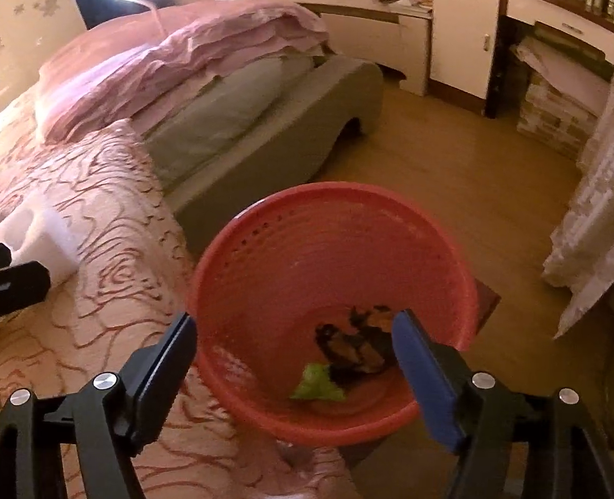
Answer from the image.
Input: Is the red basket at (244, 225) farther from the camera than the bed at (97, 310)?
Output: yes
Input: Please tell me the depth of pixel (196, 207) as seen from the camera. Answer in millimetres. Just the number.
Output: 748
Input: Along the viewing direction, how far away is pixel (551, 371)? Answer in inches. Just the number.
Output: 22.5
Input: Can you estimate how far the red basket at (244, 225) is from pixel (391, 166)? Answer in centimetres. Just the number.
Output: 89.5
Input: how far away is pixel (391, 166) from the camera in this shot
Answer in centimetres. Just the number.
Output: 105.2
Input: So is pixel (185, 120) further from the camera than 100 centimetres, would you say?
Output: no
